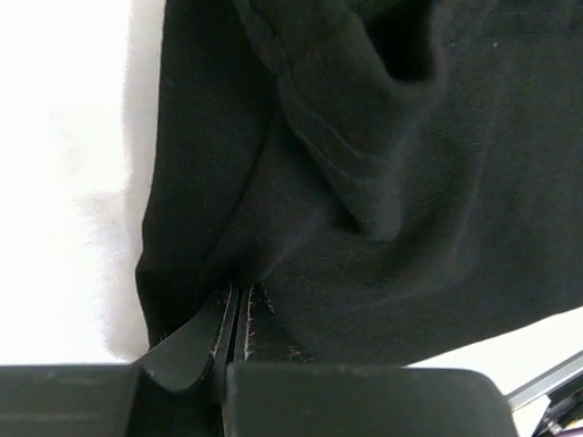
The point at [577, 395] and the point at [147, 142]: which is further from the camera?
The point at [577, 395] is further.

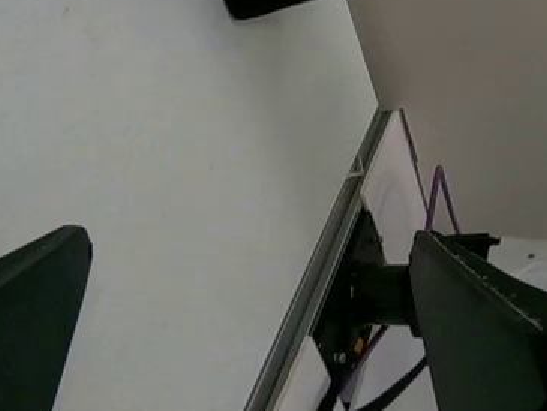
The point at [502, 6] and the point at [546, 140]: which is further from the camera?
The point at [546, 140] is further.

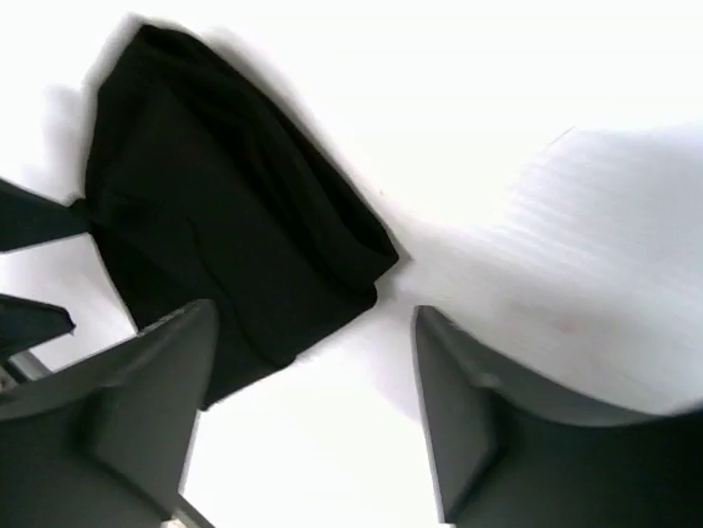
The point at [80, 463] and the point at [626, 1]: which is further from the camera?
The point at [626, 1] is further.

